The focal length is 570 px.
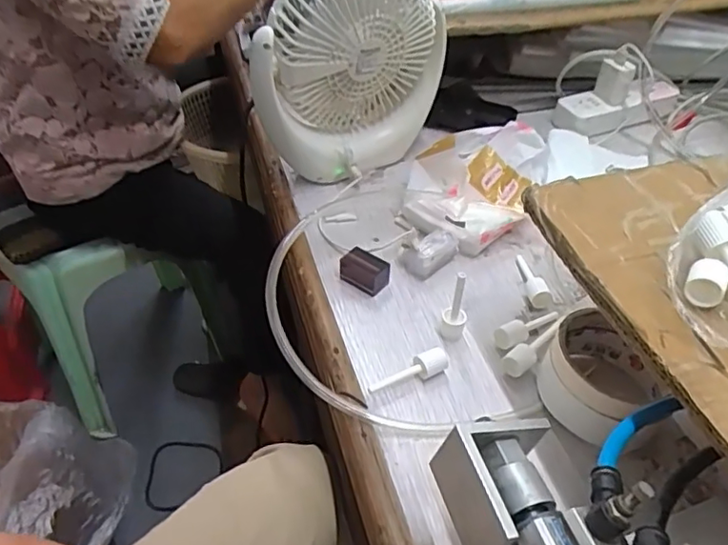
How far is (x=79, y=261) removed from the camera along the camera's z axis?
0.963m

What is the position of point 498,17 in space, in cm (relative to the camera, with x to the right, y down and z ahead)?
(15.1, -28.6, 64.5)

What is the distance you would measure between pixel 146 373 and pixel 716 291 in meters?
1.331

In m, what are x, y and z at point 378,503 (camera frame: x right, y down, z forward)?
(0.009, 0.142, 0.352)

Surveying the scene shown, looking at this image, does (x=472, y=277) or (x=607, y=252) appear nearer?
(x=607, y=252)

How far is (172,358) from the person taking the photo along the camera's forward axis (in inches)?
55.08

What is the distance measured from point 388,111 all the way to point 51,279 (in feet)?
2.253

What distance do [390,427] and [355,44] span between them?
0.343 meters

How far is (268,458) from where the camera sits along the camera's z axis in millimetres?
447

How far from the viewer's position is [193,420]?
1.192 metres

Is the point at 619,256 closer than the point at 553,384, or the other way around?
the point at 619,256

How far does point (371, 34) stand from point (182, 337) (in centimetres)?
104.7

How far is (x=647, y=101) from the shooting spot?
678 mm

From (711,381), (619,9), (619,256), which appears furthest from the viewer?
(619,9)

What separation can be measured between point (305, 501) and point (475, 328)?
0.619 feet

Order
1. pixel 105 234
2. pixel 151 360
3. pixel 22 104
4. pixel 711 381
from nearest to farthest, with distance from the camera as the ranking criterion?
pixel 711 381
pixel 22 104
pixel 105 234
pixel 151 360

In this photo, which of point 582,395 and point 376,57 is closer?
point 582,395

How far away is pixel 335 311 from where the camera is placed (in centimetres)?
48.0

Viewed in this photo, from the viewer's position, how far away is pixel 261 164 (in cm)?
63.8

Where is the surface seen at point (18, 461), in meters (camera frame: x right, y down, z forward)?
(-0.388, 0.213, 0.646)

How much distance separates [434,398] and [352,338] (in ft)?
0.269

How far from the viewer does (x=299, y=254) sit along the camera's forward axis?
497mm

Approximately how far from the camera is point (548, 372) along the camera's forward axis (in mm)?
435
